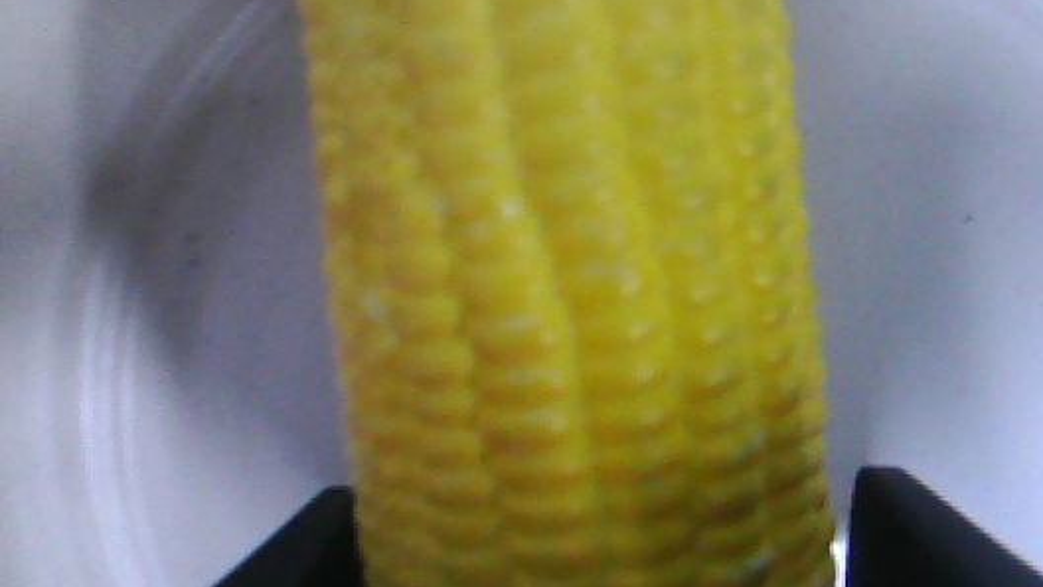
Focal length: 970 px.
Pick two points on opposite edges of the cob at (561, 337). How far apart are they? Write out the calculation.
Physical size ~ 4.6 cm
Edges: (342, 360), (818, 312)
Apparent size = sqrt((818 - 342)**2 + (360 - 312)**2) = 478 px
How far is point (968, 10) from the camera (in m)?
0.12
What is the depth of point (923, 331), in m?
0.13
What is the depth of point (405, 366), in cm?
8.8
